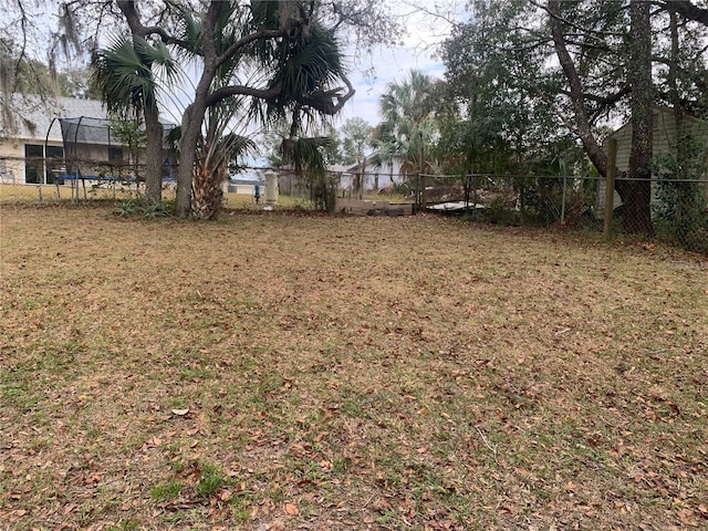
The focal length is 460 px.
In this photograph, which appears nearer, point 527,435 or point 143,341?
point 527,435

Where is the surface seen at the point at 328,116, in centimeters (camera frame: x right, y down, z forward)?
(-53, -304, 942)

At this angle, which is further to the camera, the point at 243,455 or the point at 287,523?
the point at 243,455

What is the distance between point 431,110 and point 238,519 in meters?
11.6

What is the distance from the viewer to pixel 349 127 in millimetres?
40031

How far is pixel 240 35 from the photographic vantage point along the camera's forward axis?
9.04 m

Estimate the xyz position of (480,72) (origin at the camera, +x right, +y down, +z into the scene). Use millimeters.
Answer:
(2488, -3793, 9047)

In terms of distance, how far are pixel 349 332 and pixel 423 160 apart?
33.2 ft

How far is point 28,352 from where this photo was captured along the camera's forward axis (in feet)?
9.89

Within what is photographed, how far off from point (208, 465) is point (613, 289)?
434 cm

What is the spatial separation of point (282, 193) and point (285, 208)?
6.86ft

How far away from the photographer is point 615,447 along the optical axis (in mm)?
2246

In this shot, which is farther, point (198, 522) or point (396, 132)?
point (396, 132)

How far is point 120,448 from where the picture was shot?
6.96ft

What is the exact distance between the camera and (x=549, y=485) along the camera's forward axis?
198 cm

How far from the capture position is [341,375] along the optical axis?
9.51 ft

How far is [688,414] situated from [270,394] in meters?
2.32

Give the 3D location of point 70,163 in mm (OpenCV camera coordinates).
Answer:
(-6908, -2491, 11211)

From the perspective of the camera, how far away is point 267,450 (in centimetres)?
215

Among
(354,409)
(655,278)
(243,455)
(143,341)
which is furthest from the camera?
(655,278)

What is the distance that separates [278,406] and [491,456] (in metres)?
1.13

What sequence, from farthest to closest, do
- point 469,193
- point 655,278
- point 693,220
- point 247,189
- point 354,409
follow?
1. point 247,189
2. point 469,193
3. point 693,220
4. point 655,278
5. point 354,409

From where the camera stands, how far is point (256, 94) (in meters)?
8.94
